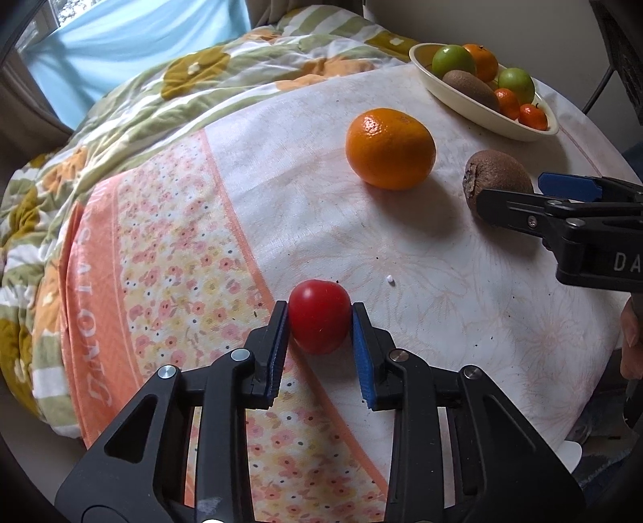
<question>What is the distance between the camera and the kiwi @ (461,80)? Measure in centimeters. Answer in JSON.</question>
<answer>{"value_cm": 15.9}</answer>
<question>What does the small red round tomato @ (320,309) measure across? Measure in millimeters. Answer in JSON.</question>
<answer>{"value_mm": 27}</answer>
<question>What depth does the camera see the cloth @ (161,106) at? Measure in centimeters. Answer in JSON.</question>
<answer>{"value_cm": 53.8}</answer>
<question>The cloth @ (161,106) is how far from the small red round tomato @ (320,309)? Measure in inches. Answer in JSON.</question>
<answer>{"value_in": 30.8}</answer>
